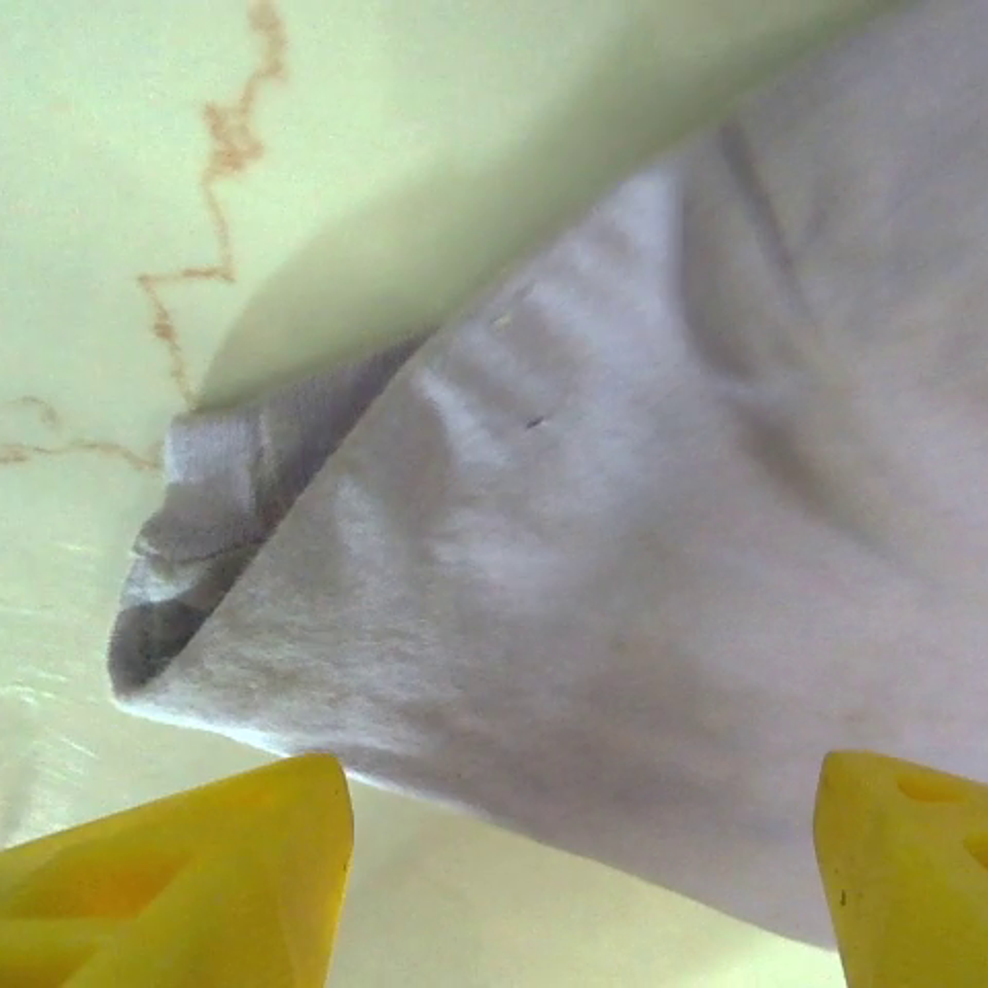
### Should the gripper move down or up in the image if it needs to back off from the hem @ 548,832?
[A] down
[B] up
[B] up

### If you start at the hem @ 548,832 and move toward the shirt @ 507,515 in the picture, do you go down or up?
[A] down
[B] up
[B] up

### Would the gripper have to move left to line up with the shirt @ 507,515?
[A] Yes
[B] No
[A] Yes

